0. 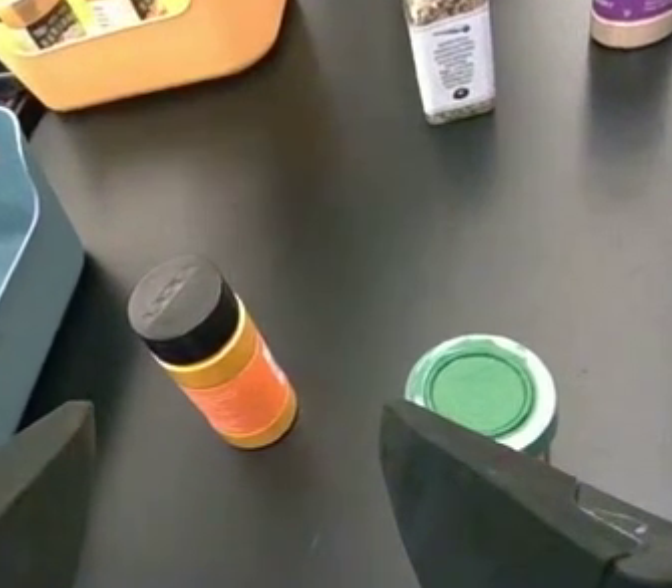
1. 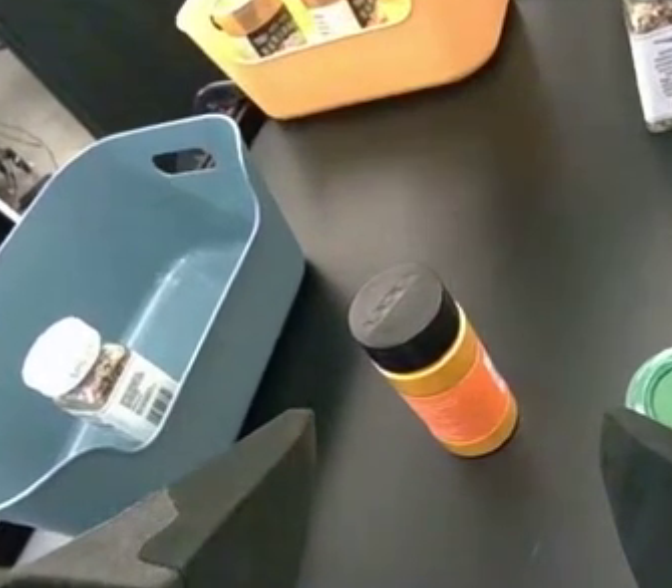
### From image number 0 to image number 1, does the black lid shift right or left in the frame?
Right.

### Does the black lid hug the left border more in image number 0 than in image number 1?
Yes.

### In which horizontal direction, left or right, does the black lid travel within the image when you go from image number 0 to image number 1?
Right.

